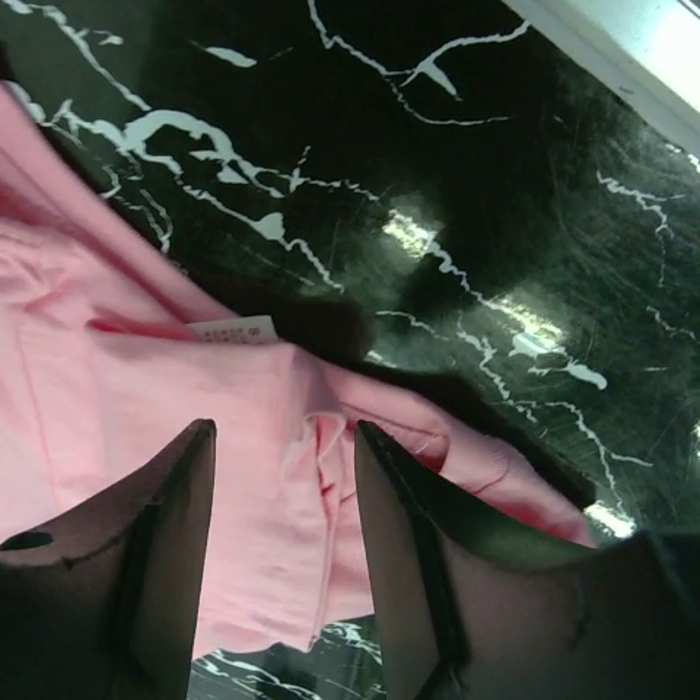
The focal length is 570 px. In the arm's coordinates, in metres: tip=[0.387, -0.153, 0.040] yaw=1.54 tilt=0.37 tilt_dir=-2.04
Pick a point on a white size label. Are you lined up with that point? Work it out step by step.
White size label: at (257, 328)
Going straight down, the gripper lands at: (293, 410)
Gap right in the image ≈ -0.015 m
Gap up in the image ≈ 0.013 m
Image right, in the arm's axes = (cos(yaw), sin(yaw)) = (cos(1.54), sin(1.54)) = (0.031, 1.000)
Image up, in the arm's axes = (-sin(yaw), cos(yaw)) = (-1.000, 0.031)
Move = gap right × image right + gap up × image up = -0.015 × (0.031, 1.000) + 0.013 × (-1.000, 0.031) = (-0.013, -0.015) m
Target = tip + move = (0.387, -0.153) + (-0.013, -0.015) = (0.374, -0.168) m
Distance to move = √((-0.013)² + (-0.015)²) = 0.01985 m
Lined up (within 0.02 m)? 0.01985 < 0.02, so yes
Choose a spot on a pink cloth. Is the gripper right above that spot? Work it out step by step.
Pink cloth: at (45, 365)
Going straight down, the gripper lands at: (293, 410)
Gap right in the image ≈ -0.097 m
Gap up in the image ≈ -0.022 m (measured in the arm's xy plane; from this camera angle, the point appears above the landing spot)
Image right, in the arm's axes = (cos(yaw), sin(yaw)) = (cos(1.54), sin(1.54)) = (0.031, 1.000)
Image up, in the arm's axes = (-sin(yaw), cos(yaw)) = (-1.000, 0.031)
Move = gap right × image right + gap up × image up = -0.097 × (0.031, 1.000) + (-0.022) × (-1.000, 0.031) = (0.019, -0.098) m
Target = tip + move = (0.387, -0.153) + (0.019, -0.098) = (0.406, -0.251) m
Distance to move = √(0.019² + (-0.098)²) = 0.100 m
Lined up (within 0.02 m)? 0.100 ≥ 0.02, so no
